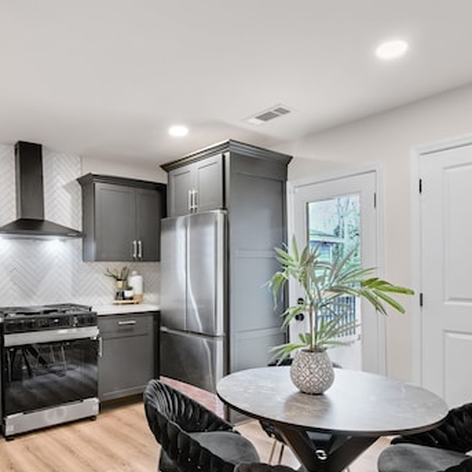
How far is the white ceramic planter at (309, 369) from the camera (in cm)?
188.0
